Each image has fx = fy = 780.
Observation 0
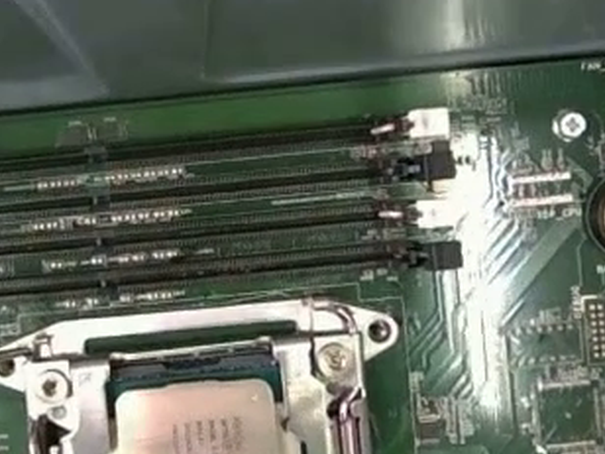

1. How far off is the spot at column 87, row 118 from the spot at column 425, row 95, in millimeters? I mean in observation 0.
Approximately 84 mm.
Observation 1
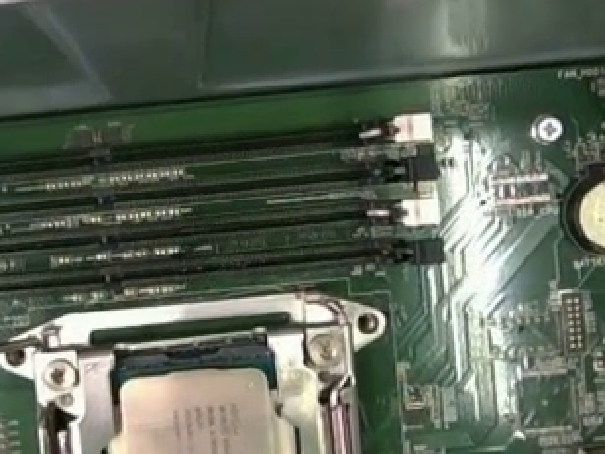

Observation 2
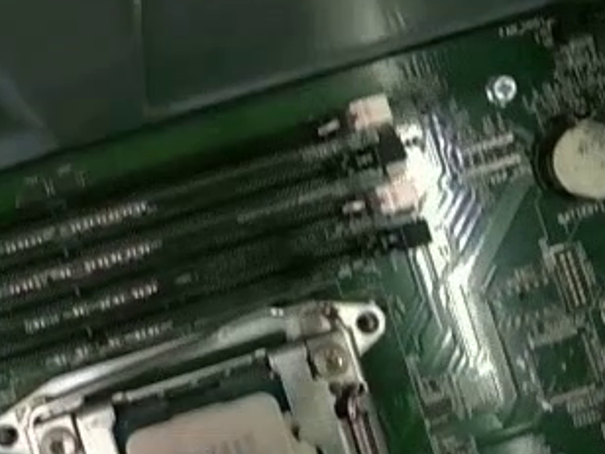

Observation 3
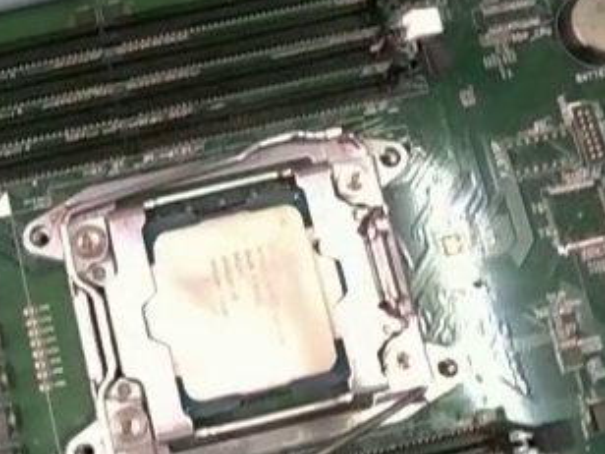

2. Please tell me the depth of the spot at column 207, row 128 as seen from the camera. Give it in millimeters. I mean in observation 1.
Approximately 204 mm.
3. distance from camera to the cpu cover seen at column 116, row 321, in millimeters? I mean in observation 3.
Approximately 190 mm.
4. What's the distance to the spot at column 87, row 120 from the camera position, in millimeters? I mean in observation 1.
Approximately 199 mm.
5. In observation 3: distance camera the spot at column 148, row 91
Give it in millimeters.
Approximately 201 mm.
